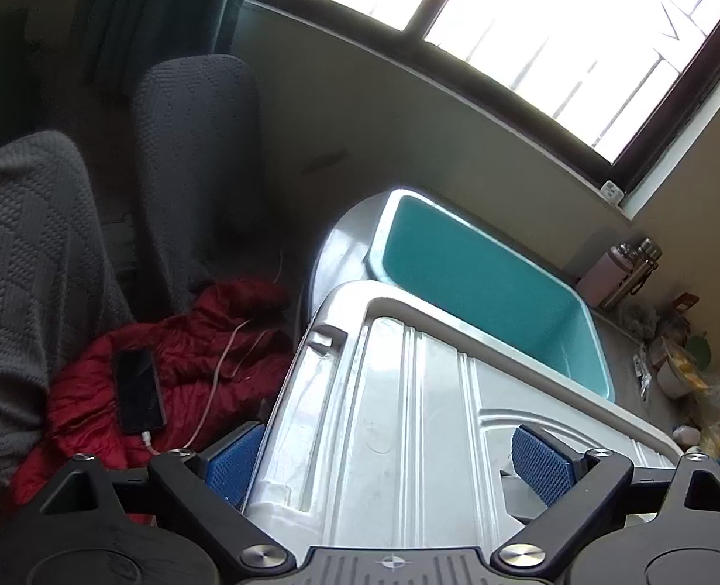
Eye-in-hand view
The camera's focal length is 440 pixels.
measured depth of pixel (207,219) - 96.3 cm.
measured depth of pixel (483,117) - 101.6 cm.
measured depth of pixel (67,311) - 59.5 cm.
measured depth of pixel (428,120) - 105.2 cm.
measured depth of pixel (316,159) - 117.4 cm.
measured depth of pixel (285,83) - 106.9 cm.
